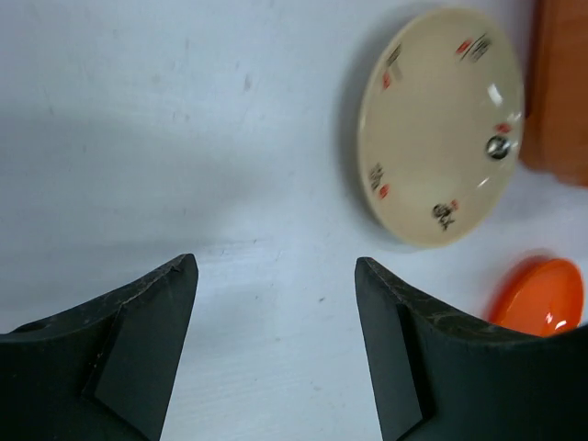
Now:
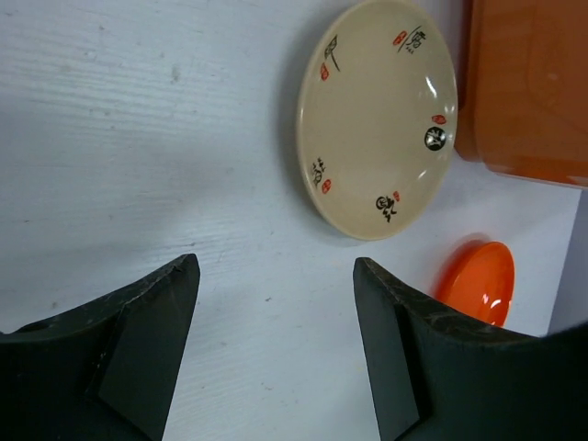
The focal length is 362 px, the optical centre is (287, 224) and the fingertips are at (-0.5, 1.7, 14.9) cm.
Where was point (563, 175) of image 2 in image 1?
out of view
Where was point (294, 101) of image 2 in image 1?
[356, 108]
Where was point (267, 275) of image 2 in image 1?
[322, 275]
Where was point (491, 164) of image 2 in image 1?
[561, 176]
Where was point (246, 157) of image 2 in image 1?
[308, 161]
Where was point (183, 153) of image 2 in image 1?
[250, 156]
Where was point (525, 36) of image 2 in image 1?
out of view
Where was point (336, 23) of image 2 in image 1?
[401, 33]
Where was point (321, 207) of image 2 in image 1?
[377, 211]
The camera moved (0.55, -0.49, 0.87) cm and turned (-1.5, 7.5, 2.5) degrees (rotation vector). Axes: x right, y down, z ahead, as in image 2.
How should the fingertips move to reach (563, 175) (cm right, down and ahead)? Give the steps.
Match in image 1: out of view, so can't triangulate
Depth ≈ 25.0 cm
Right of the camera ≈ 19.4 cm
Down from the camera ≈ -3.4 cm
Offset = (right, down, depth) - fingertips = (19.4, -3.4, 25.0) - (-0.5, 1.7, 14.9) = (19.9, -5.1, 10.1) cm
If I closed now, would that point be between the fingertips? no
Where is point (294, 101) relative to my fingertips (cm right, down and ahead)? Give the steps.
Match in image 1: (356, 108)
Lens distortion: small
Without the rotation = (356, 108) rotated by (1.5, -7.5, -2.5) degrees = (303, 97)
Parallax in x = 303 - 294 = 9 px, too small to triangulate
Depth ≈ 20.7 cm
Right of the camera = (x - centre x) · depth / focal length = (294 - 287) · 20.7 / 362 = 0.4 cm
Down from the camera = (y - centre y) · depth / focal length = (101 - 224) · 20.7 / 362 = -7.0 cm
Offset = (right, down, depth) - fingertips = (0.4, -7.0, 20.7) - (-0.5, 1.7, 14.9) = (0.9, -8.7, 5.8) cm
If I closed now, would that point be between the fingertips? no
